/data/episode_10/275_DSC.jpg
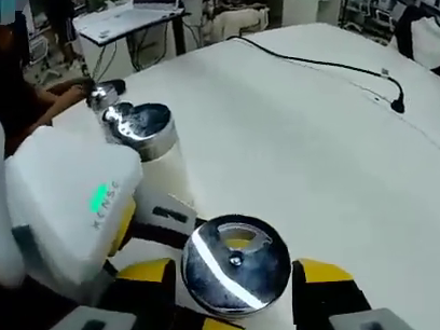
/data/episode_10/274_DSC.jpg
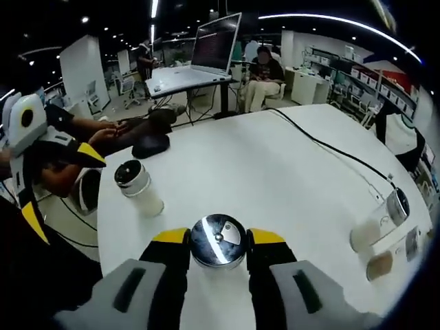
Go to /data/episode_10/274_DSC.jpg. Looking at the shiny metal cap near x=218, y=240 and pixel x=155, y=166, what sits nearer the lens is the shiny metal cap near x=218, y=240.
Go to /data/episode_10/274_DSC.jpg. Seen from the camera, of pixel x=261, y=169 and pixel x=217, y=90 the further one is pixel x=217, y=90.
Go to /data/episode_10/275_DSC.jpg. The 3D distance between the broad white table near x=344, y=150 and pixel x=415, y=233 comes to 168 mm.
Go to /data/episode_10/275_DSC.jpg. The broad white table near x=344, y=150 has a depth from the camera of 309 mm.
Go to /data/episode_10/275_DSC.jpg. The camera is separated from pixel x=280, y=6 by 2861 mm.
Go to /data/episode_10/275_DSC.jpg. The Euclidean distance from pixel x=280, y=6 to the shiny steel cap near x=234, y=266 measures 3873 mm.
